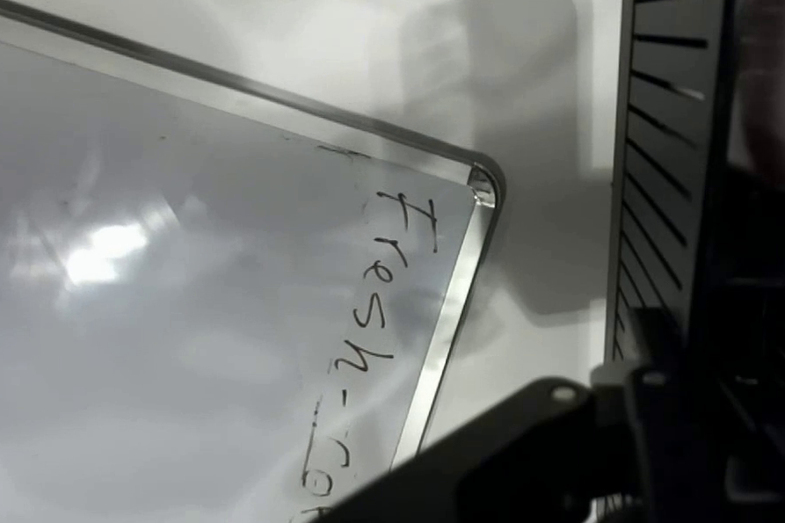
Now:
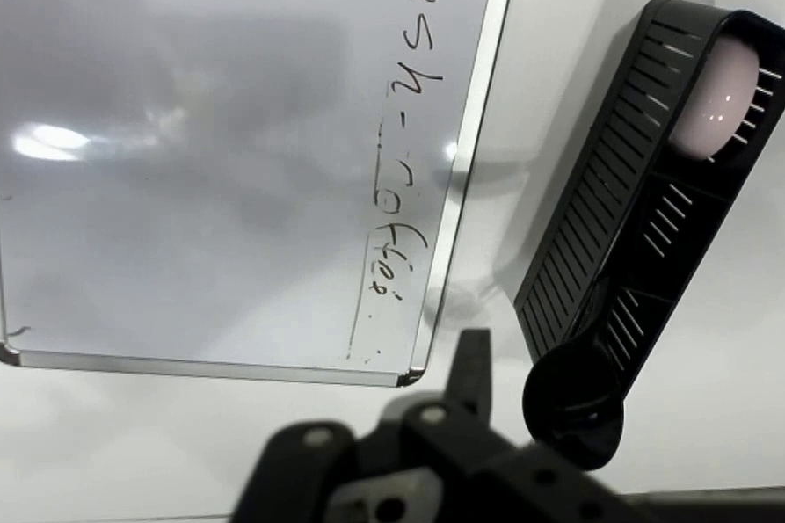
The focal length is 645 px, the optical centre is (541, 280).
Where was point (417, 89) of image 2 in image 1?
[364, 367]
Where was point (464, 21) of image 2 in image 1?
[422, 301]
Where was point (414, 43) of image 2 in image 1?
[364, 321]
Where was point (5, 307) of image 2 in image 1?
out of view
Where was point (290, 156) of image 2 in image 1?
[208, 434]
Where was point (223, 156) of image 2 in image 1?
[129, 432]
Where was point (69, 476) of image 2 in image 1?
out of view
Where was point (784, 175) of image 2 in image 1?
hidden
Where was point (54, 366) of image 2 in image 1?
out of view
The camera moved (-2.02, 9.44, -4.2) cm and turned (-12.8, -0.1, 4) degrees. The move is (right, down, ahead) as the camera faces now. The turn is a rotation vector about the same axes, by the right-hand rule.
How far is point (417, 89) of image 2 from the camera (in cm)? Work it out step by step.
Match in image 1: (364, 367)
Lens distortion: small
Without the rotation = (364, 367) rotated by (12.8, 0.1, -4) degrees = (368, 234)
Disparity in y = 234 - 89 = 145 px
Pixels from centre = 234 - 280 = -46 px
Depth = (focal length * move down - pixels from centre * move ahead) / disparity = (645 * 9.44 - (-46) * (-4.2)) / 145 = (6088.8 - 193.2) / 145 = 5895.6 / 145 = 40.7 cm
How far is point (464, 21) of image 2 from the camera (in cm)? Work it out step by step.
Match in image 1: (422, 301)
Lens distortion: small
Without the rotation = (422, 301) rotated by (12.8, 0.1, -4) degrees = (418, 164)
Disparity in y = 164 - 21 = 143 px
Pixels from centre = 164 - 280 = -116 px
Depth = (focal length * move down - pixels from centre * move ahead) / disparity = (645 * 9.44 - (-116) * (-4.2)) / 143 = (6088.8 - 487.2) / 143 = 5601.6 / 143 = 39.2 cm
